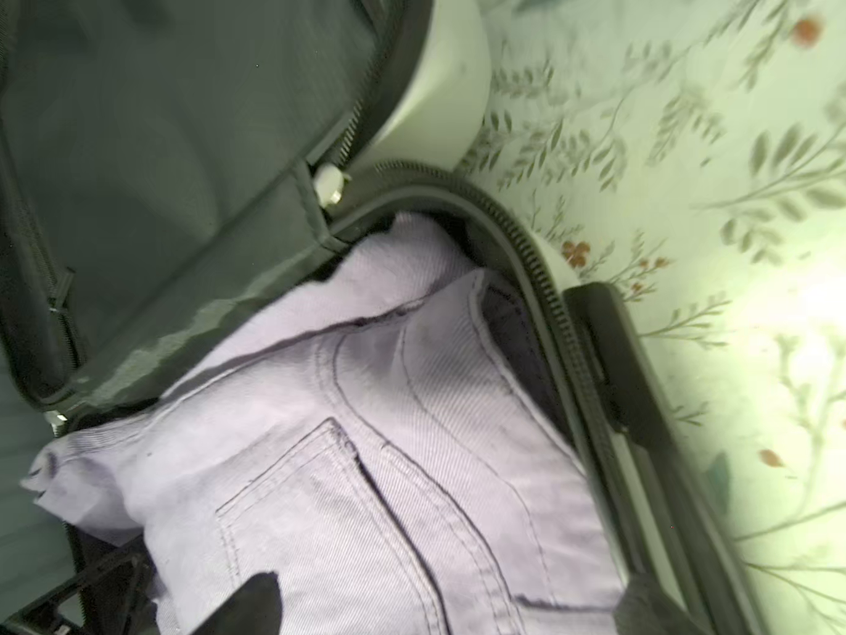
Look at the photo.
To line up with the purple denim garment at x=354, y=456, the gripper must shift left.
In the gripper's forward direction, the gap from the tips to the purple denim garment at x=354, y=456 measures 2.9 inches.
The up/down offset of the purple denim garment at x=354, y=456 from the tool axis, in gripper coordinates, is 0.8 inches down.
